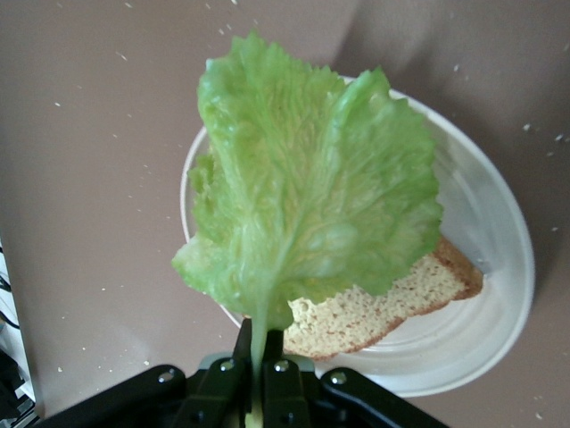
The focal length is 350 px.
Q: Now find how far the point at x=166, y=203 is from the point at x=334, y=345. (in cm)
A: ~17.0cm
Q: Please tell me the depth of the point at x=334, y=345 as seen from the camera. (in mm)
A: ~224mm
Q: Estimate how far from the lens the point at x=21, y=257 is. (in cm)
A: ~49.6cm
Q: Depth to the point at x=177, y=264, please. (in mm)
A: ~146mm
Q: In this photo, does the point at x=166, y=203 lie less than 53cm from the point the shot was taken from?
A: yes
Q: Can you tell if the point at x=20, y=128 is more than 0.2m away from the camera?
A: yes
